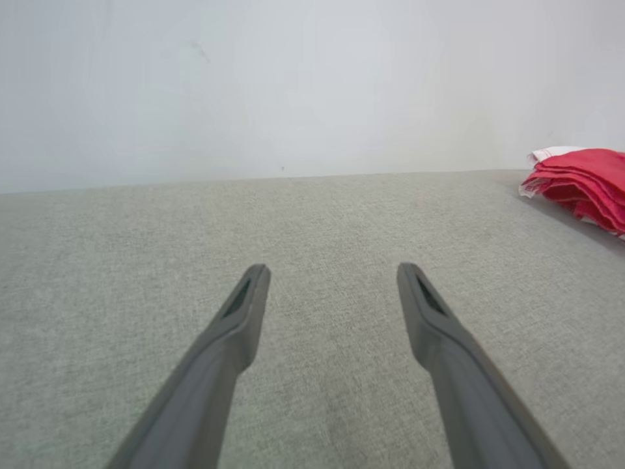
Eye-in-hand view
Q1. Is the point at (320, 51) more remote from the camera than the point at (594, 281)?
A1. yes

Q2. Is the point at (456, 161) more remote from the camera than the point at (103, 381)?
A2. yes

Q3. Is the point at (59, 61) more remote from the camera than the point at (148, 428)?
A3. yes

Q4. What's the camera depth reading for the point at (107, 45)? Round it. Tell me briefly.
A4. Close to 36 centimeters.

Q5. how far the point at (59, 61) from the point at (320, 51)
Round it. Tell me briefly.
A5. approx 33 centimeters

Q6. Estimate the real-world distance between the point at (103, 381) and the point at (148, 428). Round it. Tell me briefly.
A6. Around 9 centimeters.

